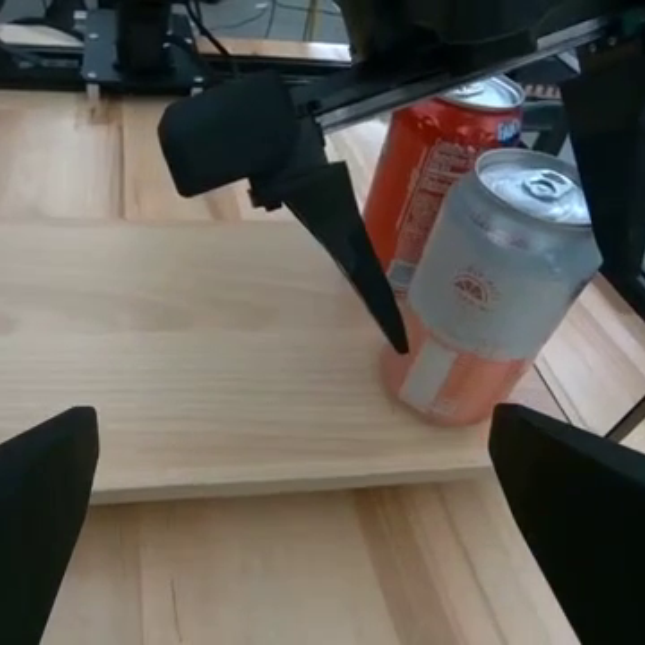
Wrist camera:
Q1. Suppose a robot drags the silver-and-pink can near <488, 285> a little to the left. Relative to the image, is that away from the centre or toward the centre?
A: away from the centre
B: toward the centre
A1. B

Q2. If someone viewed this photo upside down, would the silver-and-pink can near <488, 285> look higher than the red can near <421, 153> to them?
A: yes
B: no
A2. A

